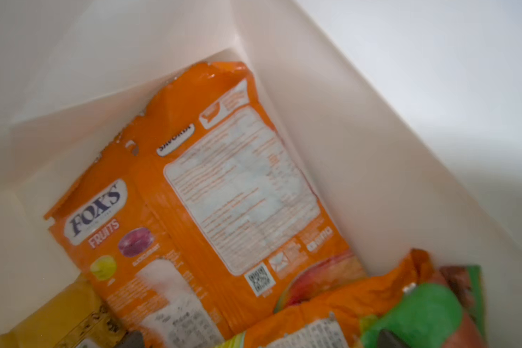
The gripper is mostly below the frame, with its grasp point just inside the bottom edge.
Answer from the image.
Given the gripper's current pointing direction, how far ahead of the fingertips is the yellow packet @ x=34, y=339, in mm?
About 7 millimeters.
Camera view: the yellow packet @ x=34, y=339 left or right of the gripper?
Left, judging by the image.
